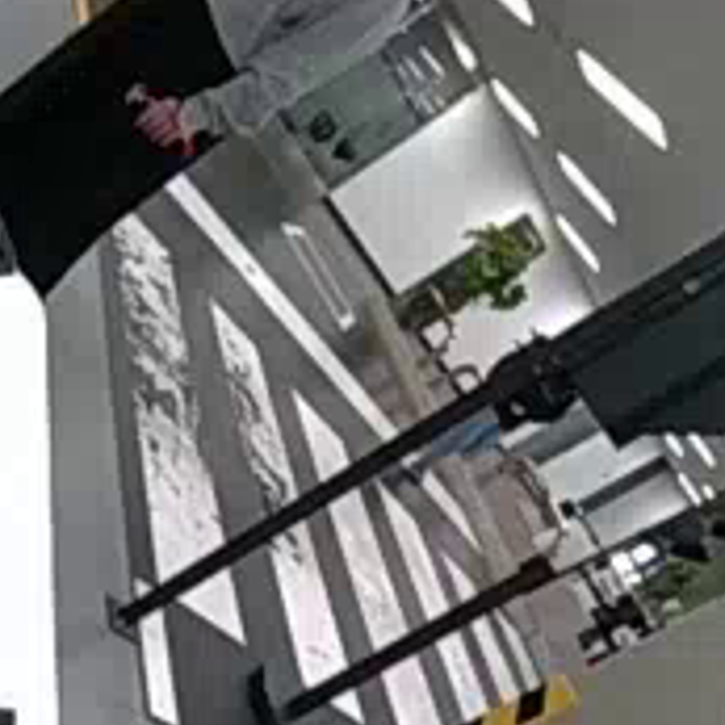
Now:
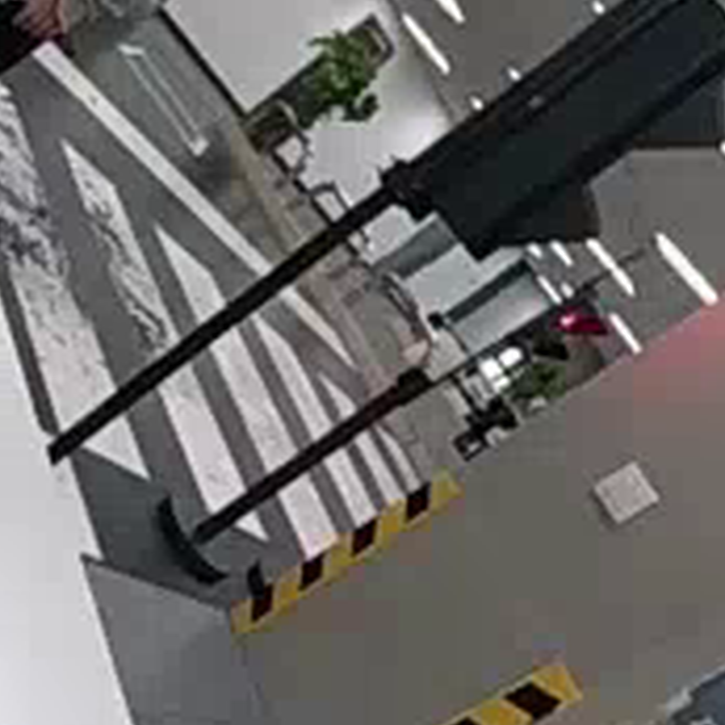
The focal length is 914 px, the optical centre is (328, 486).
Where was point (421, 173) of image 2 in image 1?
[562, 350]
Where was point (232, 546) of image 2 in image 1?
out of view
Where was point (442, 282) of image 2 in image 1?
[577, 471]
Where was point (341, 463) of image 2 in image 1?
[454, 648]
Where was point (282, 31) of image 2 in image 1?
[438, 222]
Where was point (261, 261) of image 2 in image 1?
[393, 432]
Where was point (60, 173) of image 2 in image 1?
[205, 332]
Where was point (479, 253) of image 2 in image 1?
[621, 439]
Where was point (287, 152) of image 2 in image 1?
[432, 334]
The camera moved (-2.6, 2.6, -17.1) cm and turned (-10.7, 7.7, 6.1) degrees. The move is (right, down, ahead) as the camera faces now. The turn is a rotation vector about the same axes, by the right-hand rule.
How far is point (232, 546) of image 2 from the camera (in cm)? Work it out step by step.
Match in image 1: out of view, so can't triangulate
Depth ≈ 317.9 cm
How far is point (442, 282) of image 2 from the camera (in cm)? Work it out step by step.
Match in image 1: (577, 471)
Lens distortion: small
With the camera's turn undone = (577, 471) rotated by (10.7, -7.7, -6.1) degrees = (441, 280)
Disparity in y = 280 - 282 = -2 px, too small to triangulate
Depth ≈ 1175.9 cm
